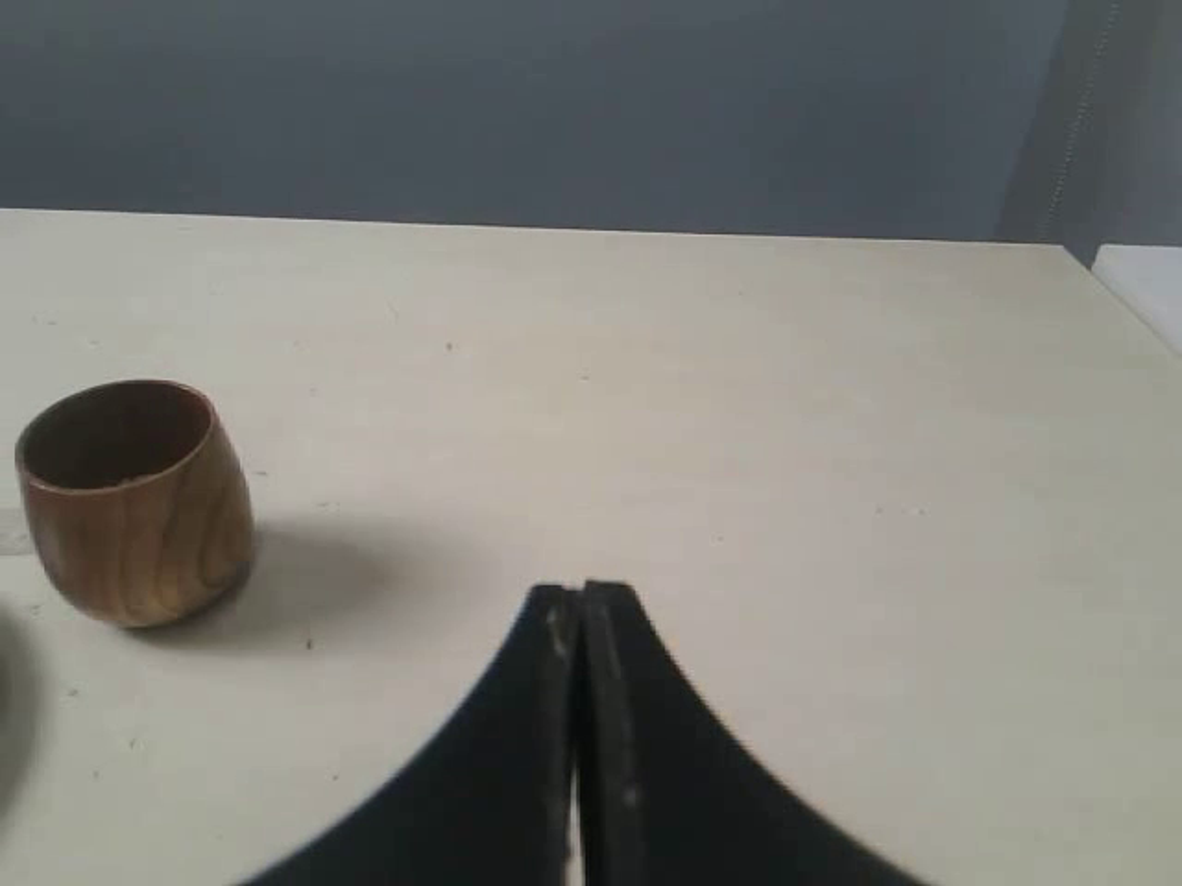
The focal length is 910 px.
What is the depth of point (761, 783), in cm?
7.3
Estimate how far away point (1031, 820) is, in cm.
30.3
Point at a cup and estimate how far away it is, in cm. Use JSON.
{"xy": [133, 484], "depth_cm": 30.6}
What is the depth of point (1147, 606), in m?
0.387
